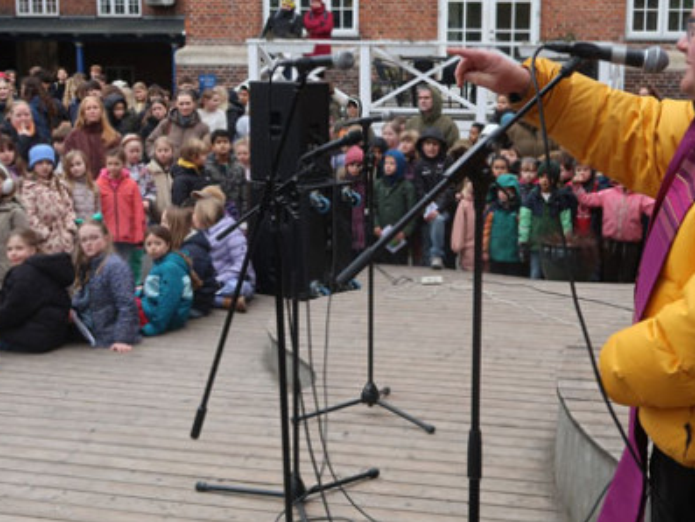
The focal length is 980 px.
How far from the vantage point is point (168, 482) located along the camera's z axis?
15.5 ft

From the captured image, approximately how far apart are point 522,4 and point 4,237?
12.3 meters

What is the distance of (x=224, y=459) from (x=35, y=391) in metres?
1.73

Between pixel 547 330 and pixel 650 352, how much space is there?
16.1 ft

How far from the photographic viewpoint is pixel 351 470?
15.7ft

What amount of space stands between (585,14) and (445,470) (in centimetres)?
1402

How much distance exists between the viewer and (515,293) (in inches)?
313

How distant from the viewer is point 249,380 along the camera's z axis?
250 inches

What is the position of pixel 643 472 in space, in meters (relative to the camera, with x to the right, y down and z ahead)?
(0.77, 0.55, 2.54)

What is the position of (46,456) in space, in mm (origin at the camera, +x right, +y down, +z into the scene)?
(-1512, 982, 5079)

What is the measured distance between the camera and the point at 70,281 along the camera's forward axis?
702 centimetres

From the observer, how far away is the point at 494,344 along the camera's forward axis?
6.66m

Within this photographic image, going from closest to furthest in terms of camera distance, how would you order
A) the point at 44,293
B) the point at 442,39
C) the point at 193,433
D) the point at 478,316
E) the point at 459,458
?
the point at 478,316
the point at 193,433
the point at 459,458
the point at 44,293
the point at 442,39

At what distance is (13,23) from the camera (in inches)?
1167

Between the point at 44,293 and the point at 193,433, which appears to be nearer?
the point at 193,433

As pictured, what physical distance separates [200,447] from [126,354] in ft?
6.43

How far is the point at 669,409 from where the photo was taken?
7.32 feet

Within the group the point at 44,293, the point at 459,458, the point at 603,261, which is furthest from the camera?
the point at 603,261

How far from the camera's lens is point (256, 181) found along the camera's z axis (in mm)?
4309

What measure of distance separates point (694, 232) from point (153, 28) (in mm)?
27284

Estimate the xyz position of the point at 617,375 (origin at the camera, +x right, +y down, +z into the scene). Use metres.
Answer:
(0.61, 0.26, 2.19)

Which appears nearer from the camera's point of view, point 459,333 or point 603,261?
point 459,333

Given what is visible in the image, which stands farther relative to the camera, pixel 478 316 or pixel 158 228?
pixel 158 228
